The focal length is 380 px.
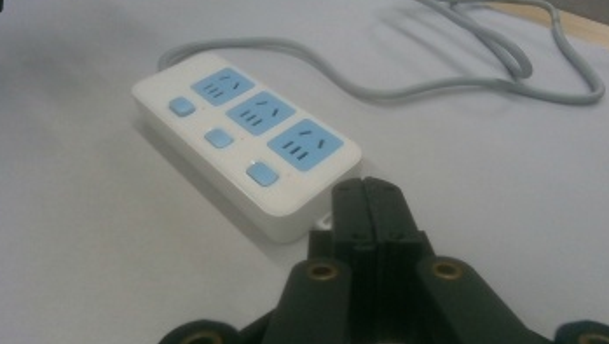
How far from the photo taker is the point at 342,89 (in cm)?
31.3

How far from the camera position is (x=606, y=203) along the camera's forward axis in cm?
22.4

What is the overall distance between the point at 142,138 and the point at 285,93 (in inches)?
4.48

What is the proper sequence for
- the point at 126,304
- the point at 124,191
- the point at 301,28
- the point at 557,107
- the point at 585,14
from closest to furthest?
1. the point at 126,304
2. the point at 124,191
3. the point at 557,107
4. the point at 301,28
5. the point at 585,14

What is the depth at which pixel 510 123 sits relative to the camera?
27.7 centimetres

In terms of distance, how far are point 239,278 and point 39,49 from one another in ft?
1.05

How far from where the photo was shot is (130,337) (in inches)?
7.37

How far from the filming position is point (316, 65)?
0.34 meters

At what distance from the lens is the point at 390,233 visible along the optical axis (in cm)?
8.3

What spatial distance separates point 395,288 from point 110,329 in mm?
169

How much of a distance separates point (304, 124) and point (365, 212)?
5.97 inches

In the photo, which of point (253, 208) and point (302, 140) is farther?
point (302, 140)

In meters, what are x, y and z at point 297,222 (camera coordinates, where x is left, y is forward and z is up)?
(0.003, 0.206, -0.028)

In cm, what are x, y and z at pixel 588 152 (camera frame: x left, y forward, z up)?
(-19.9, 25.2, 1.4)

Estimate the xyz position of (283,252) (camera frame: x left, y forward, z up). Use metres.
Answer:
(0.011, 0.214, -0.045)

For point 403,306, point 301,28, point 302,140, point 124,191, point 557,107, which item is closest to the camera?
point 403,306

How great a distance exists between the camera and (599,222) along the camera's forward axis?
21.5cm

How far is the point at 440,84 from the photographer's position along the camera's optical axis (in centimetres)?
30.2

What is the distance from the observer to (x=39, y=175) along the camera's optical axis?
0.864ft

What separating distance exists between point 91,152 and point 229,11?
21.9 centimetres

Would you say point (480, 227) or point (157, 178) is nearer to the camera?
point (480, 227)

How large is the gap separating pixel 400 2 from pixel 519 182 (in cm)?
26.4

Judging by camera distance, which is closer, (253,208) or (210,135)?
(253,208)
